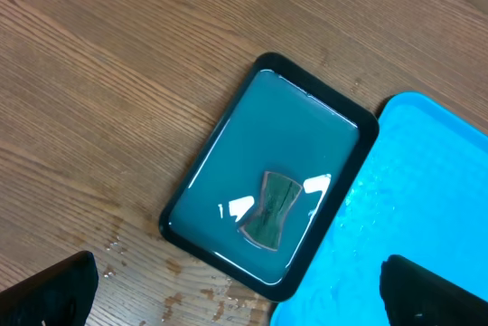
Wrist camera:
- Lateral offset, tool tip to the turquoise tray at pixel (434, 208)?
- Right 0.282 m.
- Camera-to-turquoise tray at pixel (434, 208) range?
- 0.422 m.
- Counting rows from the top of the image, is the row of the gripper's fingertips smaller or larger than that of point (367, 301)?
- Smaller.
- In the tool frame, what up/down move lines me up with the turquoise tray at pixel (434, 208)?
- Down 0.172 m.
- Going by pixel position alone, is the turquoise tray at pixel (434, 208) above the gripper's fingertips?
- Yes.
